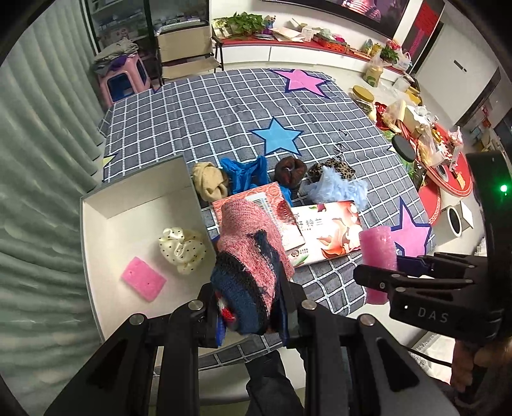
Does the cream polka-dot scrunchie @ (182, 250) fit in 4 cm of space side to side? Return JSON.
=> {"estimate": false}
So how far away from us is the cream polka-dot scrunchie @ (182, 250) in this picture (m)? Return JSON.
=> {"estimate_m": 0.267}
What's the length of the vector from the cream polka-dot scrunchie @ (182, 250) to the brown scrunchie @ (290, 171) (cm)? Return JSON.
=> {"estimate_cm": 21.3}
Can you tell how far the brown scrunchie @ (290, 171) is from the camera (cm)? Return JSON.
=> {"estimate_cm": 32.2}
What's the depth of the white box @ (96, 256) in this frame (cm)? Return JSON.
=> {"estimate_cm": 24.2}
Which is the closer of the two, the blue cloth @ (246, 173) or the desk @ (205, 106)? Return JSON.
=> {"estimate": "blue cloth"}
